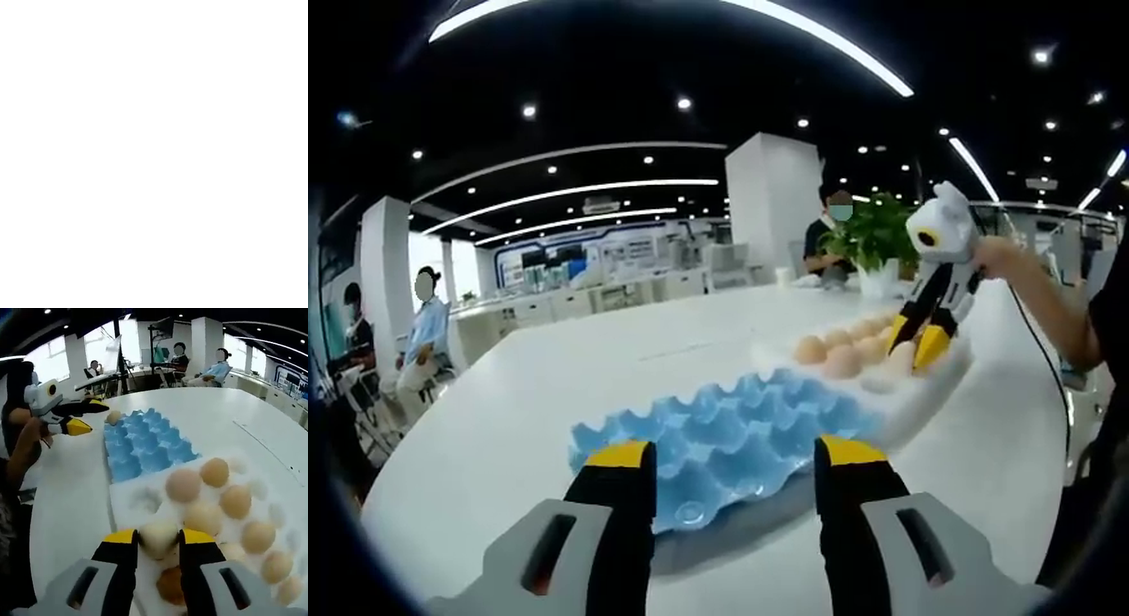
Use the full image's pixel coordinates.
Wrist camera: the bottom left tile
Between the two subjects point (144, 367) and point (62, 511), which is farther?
point (144, 367)

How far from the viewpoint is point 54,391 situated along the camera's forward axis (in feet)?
0.663

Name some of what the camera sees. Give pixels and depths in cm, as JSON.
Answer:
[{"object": "white round tabletop", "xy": [72, 494], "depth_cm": 20.5}, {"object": "pale cream egg", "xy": [157, 539], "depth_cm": 9.6}, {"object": "blue moulded egg tray", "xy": [143, 446], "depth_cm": 24.4}, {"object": "white moulded tray", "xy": [132, 516], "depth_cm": 14.3}]

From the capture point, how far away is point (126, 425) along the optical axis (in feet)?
0.908

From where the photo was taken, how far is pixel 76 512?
7.04 inches

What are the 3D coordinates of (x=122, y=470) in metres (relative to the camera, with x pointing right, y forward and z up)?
(-0.048, 0.206, -0.012)

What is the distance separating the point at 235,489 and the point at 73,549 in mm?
229

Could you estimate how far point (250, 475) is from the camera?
16.9cm

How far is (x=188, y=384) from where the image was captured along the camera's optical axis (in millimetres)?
1748

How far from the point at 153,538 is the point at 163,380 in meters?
2.314

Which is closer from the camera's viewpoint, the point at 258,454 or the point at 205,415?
the point at 258,454

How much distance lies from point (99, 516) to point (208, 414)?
1.369 feet

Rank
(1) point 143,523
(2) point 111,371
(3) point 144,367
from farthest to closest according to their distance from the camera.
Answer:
1. (3) point 144,367
2. (2) point 111,371
3. (1) point 143,523

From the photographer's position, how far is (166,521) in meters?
0.112

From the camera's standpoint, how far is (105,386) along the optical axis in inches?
77.82

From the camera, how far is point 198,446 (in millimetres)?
276

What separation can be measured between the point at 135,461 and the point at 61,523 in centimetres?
16.2

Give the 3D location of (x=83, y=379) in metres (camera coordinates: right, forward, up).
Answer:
(-2.294, 3.343, 2.687)
